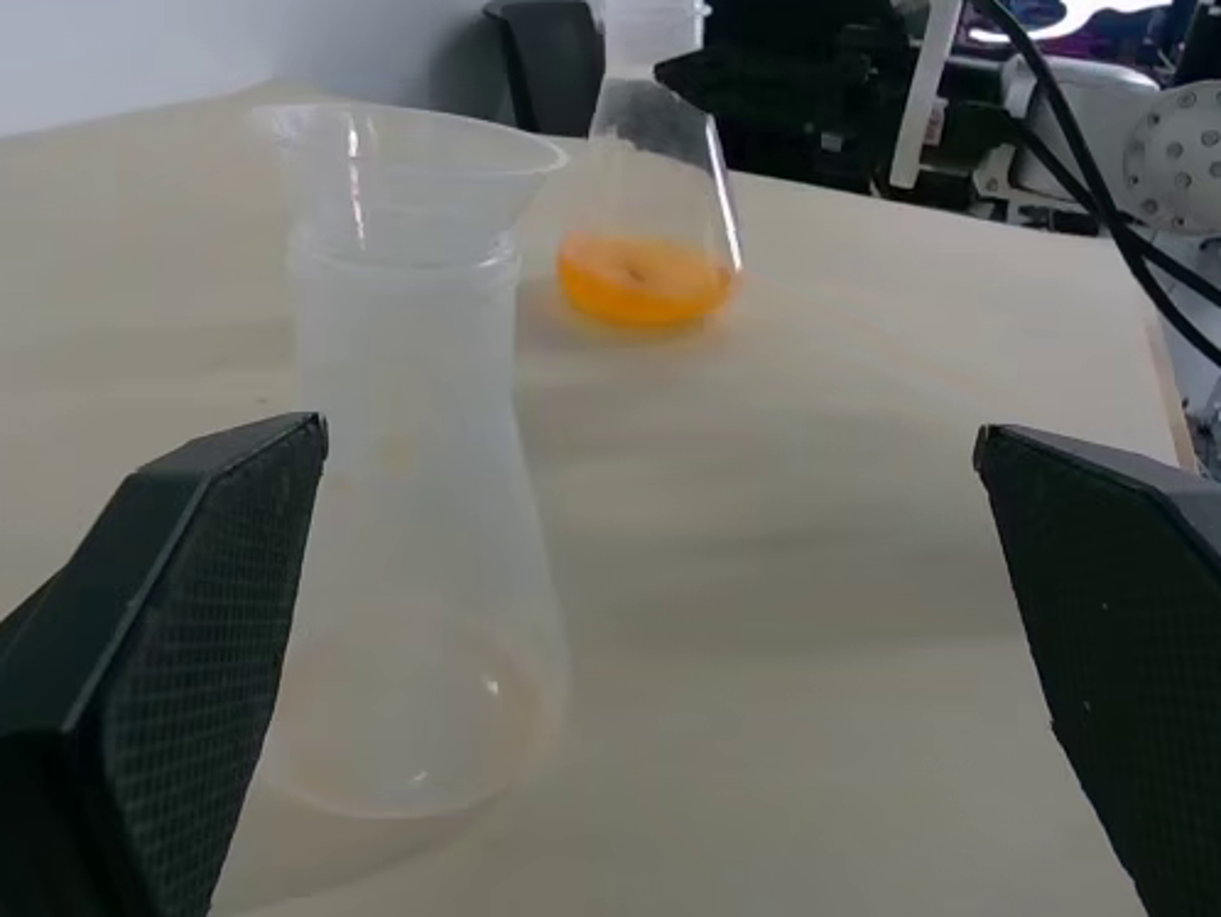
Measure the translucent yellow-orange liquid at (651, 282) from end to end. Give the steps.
Real span ~ 8.3 cm
Opposite edges: (559, 276), (732, 289)
Span in the image = sqrt((732 - 559)**2 + (289 - 276)**2) = 173 px
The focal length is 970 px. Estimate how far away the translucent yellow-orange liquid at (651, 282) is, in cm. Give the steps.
Depth = focal length * real span / span in the image = 970 * 8.3 / 173 = 46.5 cm
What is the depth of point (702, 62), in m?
0.379
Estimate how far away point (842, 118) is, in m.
0.362
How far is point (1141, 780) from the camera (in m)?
0.072
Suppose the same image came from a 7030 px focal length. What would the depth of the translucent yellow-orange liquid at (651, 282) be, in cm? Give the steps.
Depth = focal length * real span / span in the image = 7030 * 8.3 / 173 = 337.3 cm
